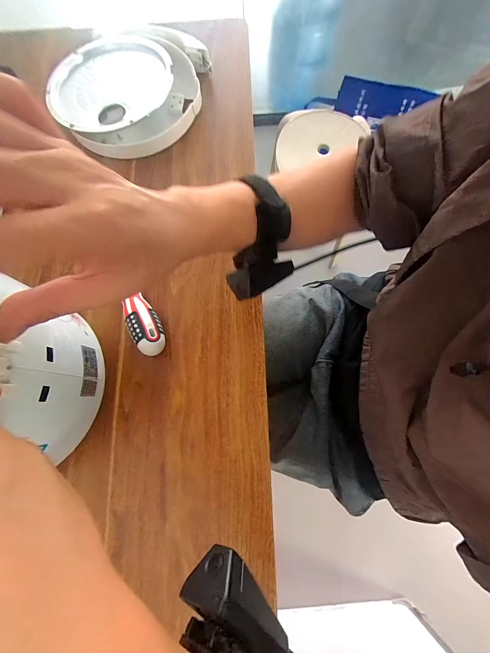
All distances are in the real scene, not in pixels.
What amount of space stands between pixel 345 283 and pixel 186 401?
0.310m

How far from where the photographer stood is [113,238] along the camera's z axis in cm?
14.0

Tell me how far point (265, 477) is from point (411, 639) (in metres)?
0.921

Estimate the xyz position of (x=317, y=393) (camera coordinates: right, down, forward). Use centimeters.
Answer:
(10.2, 9.4, 39.3)

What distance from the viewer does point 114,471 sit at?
311 millimetres

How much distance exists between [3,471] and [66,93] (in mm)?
543

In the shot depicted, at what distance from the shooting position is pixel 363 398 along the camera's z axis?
14.78 inches

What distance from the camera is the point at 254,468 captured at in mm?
306

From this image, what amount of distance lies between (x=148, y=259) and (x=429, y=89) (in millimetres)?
1632

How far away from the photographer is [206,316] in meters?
0.352

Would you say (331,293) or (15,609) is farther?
(331,293)

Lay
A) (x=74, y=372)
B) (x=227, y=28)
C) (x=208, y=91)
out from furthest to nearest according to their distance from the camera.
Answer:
(x=227, y=28) → (x=208, y=91) → (x=74, y=372)

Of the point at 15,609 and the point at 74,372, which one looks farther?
the point at 74,372

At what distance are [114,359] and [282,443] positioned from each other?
0.260 metres

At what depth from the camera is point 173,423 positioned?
1.057 feet

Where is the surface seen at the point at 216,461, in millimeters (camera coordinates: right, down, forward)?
(-32, 148, 308)

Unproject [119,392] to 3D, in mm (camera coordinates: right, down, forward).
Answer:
(-148, 78, 330)

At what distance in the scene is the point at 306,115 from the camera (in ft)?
2.485

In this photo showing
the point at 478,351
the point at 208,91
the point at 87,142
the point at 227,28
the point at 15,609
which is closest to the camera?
the point at 15,609

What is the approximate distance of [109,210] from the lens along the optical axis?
0.134 metres

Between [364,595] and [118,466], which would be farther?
[364,595]

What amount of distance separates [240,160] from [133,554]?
0.505m

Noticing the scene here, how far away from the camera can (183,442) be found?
0.315m
